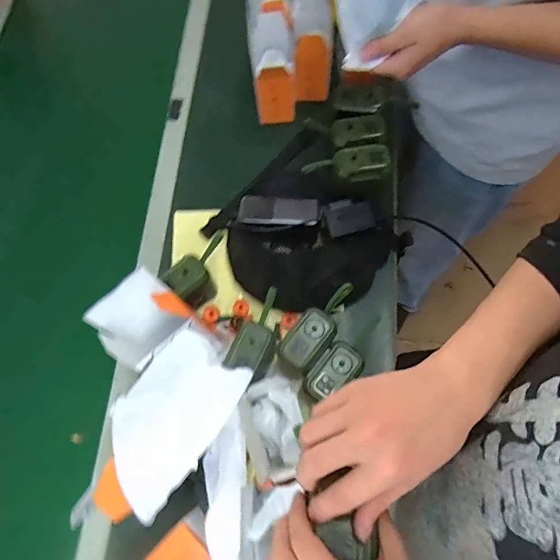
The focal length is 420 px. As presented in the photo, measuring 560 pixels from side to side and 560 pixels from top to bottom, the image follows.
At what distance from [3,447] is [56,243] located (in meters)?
0.418

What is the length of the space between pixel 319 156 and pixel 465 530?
1.831ft

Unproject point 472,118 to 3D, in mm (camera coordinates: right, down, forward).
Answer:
(289, -241, 626)

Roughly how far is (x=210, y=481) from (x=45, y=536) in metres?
0.518

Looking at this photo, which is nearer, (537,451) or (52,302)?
(537,451)

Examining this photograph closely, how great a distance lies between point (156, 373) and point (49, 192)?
644mm

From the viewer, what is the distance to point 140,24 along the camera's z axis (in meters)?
1.127

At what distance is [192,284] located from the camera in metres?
0.627

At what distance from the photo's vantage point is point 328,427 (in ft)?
0.928

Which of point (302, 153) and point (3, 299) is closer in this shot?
point (302, 153)

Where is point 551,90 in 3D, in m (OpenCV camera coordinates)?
(0.342, -0.239, 0.527)

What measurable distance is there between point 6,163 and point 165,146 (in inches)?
14.52

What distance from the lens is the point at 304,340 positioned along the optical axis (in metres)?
0.574

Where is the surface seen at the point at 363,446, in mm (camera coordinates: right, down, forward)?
(54, 108, 270)

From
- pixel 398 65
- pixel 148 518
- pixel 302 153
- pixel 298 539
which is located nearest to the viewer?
pixel 298 539

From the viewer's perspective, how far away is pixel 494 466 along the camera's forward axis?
0.871 feet

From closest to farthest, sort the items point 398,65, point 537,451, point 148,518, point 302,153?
point 537,451 → point 148,518 → point 398,65 → point 302,153

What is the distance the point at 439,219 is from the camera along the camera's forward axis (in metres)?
0.817

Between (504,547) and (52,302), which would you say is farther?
(52,302)

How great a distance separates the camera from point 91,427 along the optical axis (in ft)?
2.813

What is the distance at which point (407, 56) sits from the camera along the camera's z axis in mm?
500

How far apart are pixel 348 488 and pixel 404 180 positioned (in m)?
0.630

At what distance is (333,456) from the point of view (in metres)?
0.279
